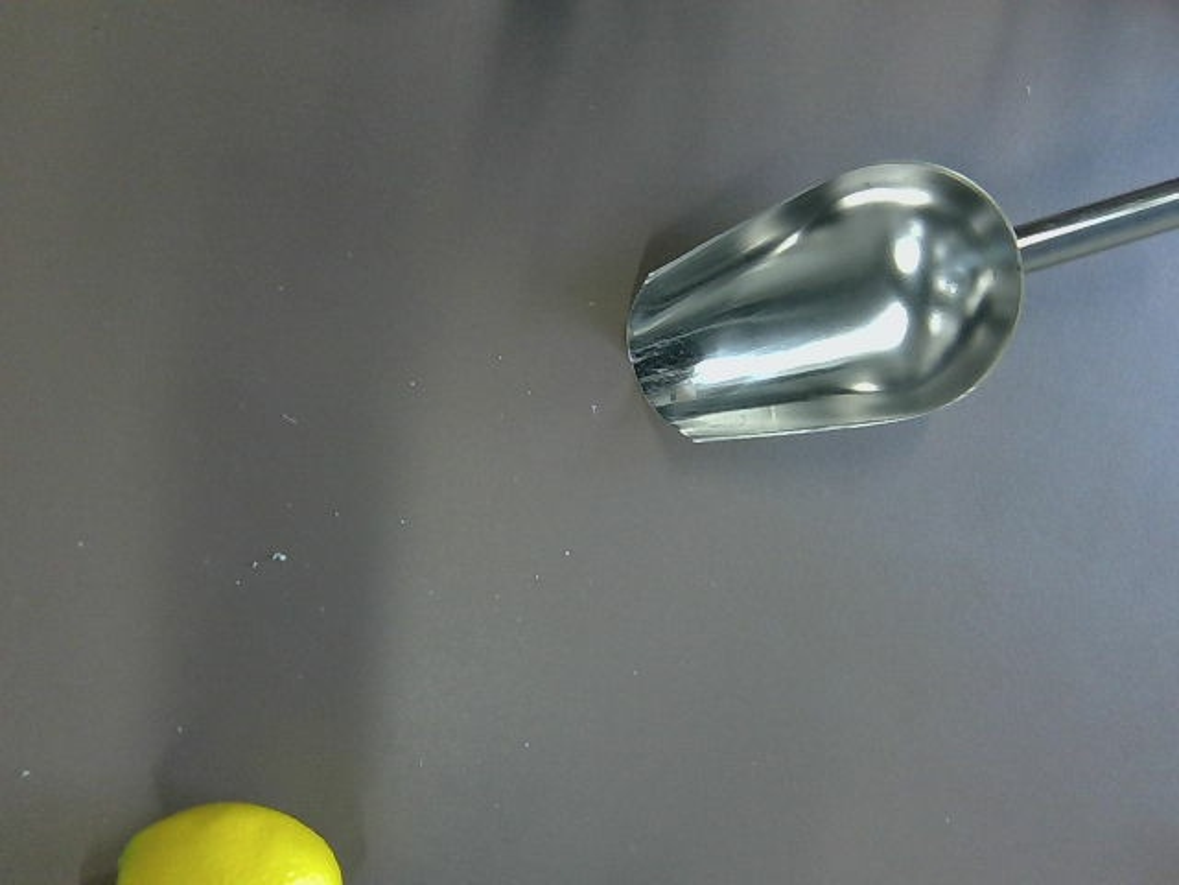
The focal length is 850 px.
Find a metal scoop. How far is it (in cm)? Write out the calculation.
Location: (857, 305)
Opposite edges: (863, 168), (956, 399)
Span in pixels = √((956 - 863)² + (399 - 168)²) = 249 px
Actual span ≈ 9.6 cm
Depth = focal length · actual span / span in pixels = 850 · 9.6 / 249 = 32.8 cm
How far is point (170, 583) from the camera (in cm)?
35.0
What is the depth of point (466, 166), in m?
0.340
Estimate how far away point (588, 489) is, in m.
0.360
